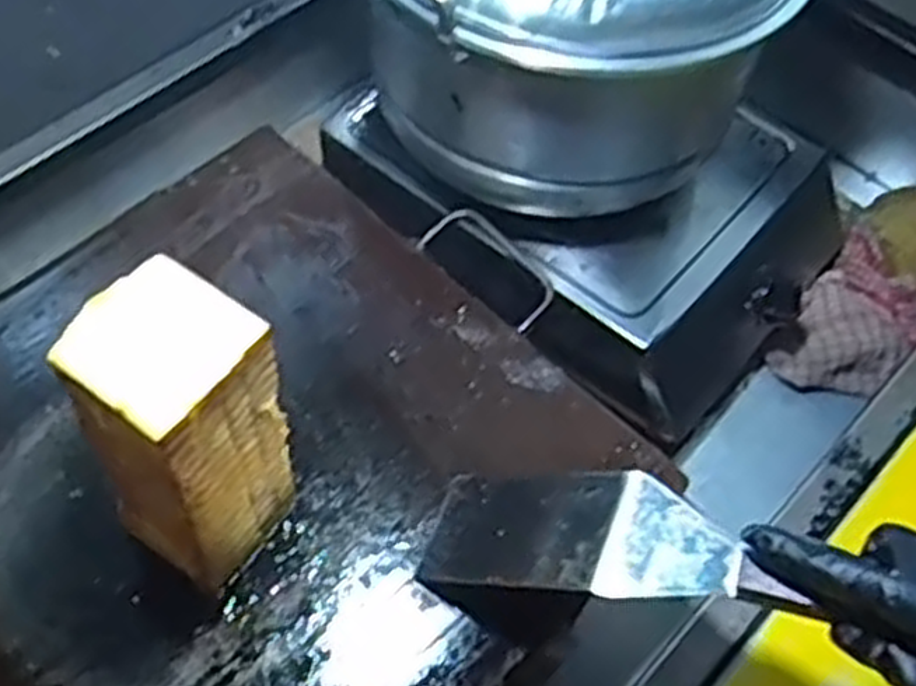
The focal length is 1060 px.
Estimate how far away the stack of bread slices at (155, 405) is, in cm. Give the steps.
Endpoints: (124, 274), (255, 553)
Real span: about 16.3 cm
Apparent span = sqrt((255 - 124)^2 + (553 - 274)^2) = 308 px
Distance from the camera = focal length * real span / apparent span = 1060 * 16.3 / 308 = 56.1 cm
